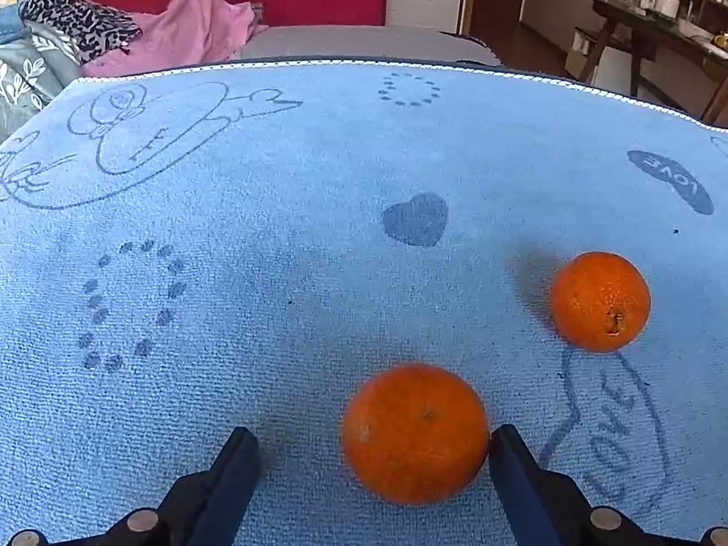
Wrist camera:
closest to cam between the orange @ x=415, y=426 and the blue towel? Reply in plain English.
Of the orange @ x=415, y=426 and the blue towel, the one in front from the camera's view is the orange.
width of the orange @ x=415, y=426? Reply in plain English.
Measured across, the orange @ x=415, y=426 comes to 3.8 cm.
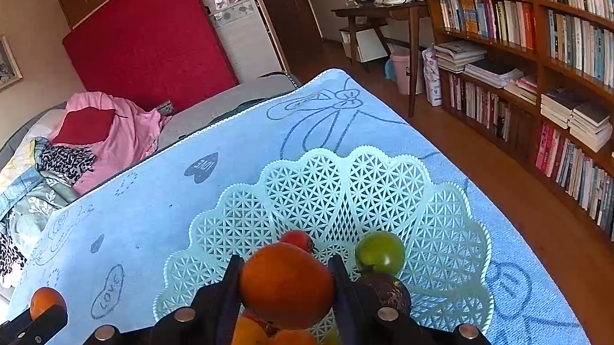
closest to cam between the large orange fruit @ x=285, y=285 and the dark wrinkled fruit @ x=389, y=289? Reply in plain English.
Of the large orange fruit @ x=285, y=285 and the dark wrinkled fruit @ x=389, y=289, the one in front from the camera's view is the large orange fruit.
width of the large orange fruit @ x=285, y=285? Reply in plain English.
Measured across, the large orange fruit @ x=285, y=285 comes to 3.6 cm.
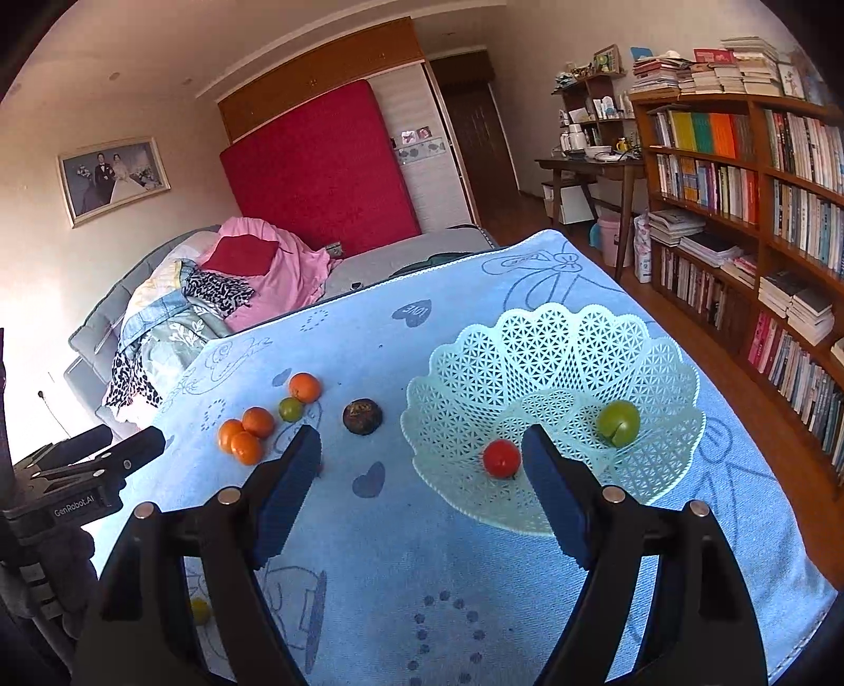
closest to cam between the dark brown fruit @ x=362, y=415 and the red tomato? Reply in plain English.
Of the dark brown fruit @ x=362, y=415 and the red tomato, the one in front from the camera's view is the red tomato.
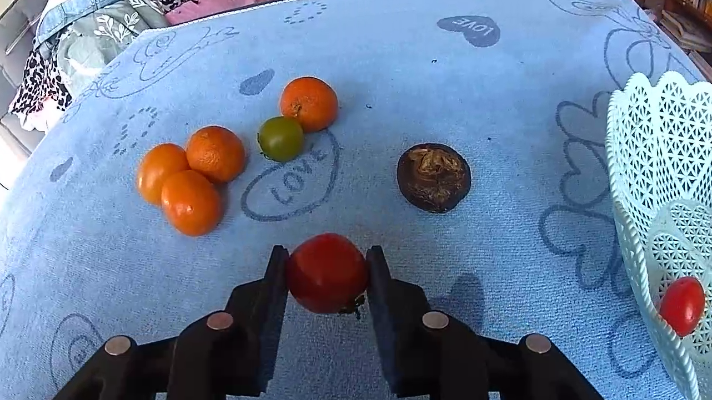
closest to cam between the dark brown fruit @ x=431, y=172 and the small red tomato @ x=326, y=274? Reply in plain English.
Of the dark brown fruit @ x=431, y=172 and the small red tomato @ x=326, y=274, the one in front from the camera's view is the small red tomato.
